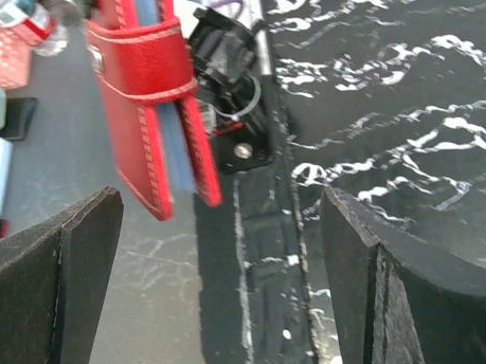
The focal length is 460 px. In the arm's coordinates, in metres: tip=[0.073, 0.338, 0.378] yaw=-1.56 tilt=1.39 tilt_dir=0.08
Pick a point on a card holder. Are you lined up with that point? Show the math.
Card holder: pixel (137, 62)
Going straight down, the gripper lands at: (218, 196)
Offset right in the image ≈ -0.007 m
Offset up in the image ≈ 0.024 m
Image right, in the arm's axes = (cos(yaw), sin(yaw)) = (cos(-1.56), sin(-1.56)) = (0.011, -1.000)
Image up, in the arm's axes = (-sin(yaw), cos(yaw)) = (1.000, 0.011)
Move = offset right · image right + offset up · image up = -0.007 · (0.011, -1.000) + 0.024 · (1.000, 0.011) = (0.024, 0.007) m
New position = tip + move = (0.073, 0.338) + (0.024, 0.007) = (0.097, 0.345) m
Distance to move = √(0.024² + 0.007²) = 0.025 m
Lined up (within 0.02 m)? 0.025 ≥ 0.02, so no
